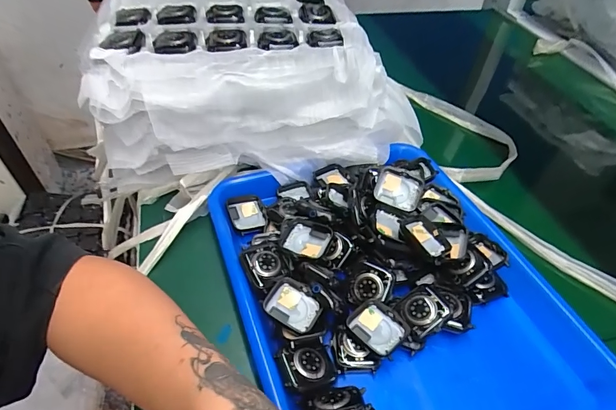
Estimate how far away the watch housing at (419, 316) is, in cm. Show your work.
Edge pixels: (408, 293), (436, 330)
Physical size ~ 3.8 cm
Size in pixels = sqrt((436 - 408)**2 + (330 - 293)**2) = 46 px
Focal length ~ 390 px
Distance = focal length * physical size / size in pixels = 390 * 3.8 / 46 = 32.2 cm
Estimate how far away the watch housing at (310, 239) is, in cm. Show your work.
Edge pixels: (282, 231), (328, 245)
Physical size ~ 4.3 cm
Size in pixels = sqrt((328 - 282)**2 + (245 - 231)**2) = 48 px
Distance = focal length * physical size / size in pixels = 390 * 4.3 / 48 = 34.9 cm
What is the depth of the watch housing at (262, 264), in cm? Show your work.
Edge pixels: (244, 248), (273, 285)
Physical size ~ 4.0 cm
Size in pixels = sqrt((273 - 244)**2 + (285 - 248)**2) = 47 px
Distance = focal length * physical size / size in pixels = 390 * 4.0 / 47 = 33.2 cm
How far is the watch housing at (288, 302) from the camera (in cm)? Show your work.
Edge pixels: (270, 290), (317, 320)
Physical size ~ 4.4 cm
Size in pixels = sqrt((317 - 270)**2 + (320 - 290)**2) = 56 px
Distance = focal length * physical size / size in pixels = 390 * 4.4 / 56 = 30.6 cm
